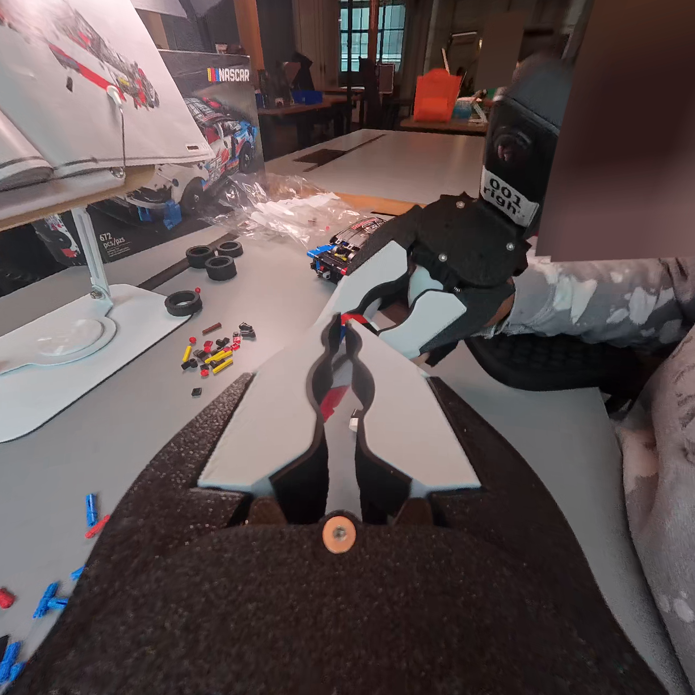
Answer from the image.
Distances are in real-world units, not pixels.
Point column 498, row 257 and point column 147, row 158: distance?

around 14.7 inches

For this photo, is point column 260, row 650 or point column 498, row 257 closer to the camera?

point column 260, row 650

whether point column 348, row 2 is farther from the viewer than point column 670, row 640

yep

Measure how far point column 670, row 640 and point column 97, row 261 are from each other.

around 22.9 inches

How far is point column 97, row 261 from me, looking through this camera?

around 13.7 inches

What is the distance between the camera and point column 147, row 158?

around 12.6 inches

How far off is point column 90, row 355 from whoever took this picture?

around 12.8 inches

